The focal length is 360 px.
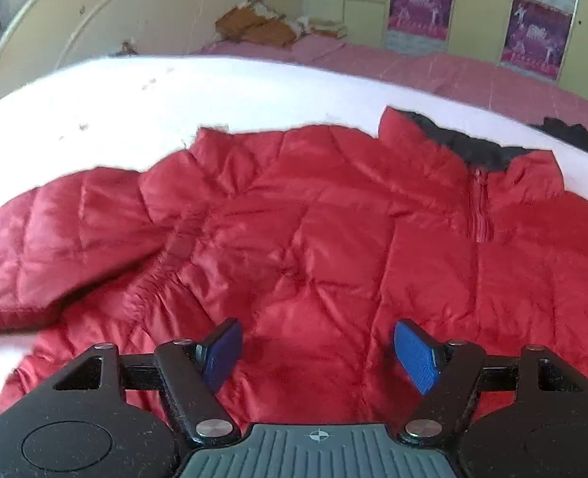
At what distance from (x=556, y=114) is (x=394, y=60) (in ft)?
2.353

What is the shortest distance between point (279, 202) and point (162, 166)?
0.092 meters

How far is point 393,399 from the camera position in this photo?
134 millimetres

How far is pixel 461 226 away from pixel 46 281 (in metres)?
0.248

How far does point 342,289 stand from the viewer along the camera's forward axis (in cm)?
16.9

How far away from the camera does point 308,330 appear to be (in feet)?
0.504

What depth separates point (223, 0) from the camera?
4.435 feet

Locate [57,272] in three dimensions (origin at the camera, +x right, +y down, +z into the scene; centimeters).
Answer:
(-13.5, 1.8, 16.9)

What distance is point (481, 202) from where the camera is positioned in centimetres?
22.9

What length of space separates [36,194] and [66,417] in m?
0.244

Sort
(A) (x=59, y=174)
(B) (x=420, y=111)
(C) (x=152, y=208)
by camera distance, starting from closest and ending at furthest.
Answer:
(C) (x=152, y=208)
(A) (x=59, y=174)
(B) (x=420, y=111)

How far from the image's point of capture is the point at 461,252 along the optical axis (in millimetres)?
184

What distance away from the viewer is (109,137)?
1.059 ft

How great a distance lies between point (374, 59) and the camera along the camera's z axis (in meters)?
1.365

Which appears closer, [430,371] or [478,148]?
[430,371]

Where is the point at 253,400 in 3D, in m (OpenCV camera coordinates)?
(-0.017, 0.064, 0.132)

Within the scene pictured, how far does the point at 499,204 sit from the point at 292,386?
0.196 meters

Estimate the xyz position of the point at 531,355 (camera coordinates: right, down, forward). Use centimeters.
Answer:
(6.0, 3.0, 7.2)

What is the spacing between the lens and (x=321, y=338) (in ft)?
0.494

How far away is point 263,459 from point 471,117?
1.324 ft

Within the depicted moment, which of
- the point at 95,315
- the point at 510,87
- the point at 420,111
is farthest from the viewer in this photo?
the point at 510,87

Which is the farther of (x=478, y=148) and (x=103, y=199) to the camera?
(x=478, y=148)

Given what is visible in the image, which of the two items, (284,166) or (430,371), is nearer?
(430,371)
